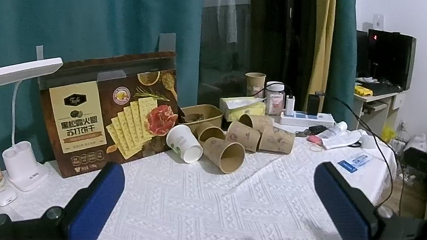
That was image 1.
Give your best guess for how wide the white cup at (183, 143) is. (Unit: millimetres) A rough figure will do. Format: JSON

{"estimate_mm": 64}

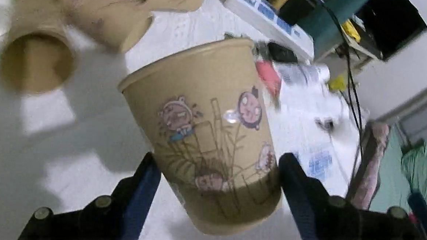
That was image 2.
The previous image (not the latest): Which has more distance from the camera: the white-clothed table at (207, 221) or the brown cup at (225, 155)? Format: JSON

{"estimate": "brown cup"}

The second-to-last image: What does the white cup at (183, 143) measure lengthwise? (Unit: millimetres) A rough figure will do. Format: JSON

{"estimate_mm": 103}

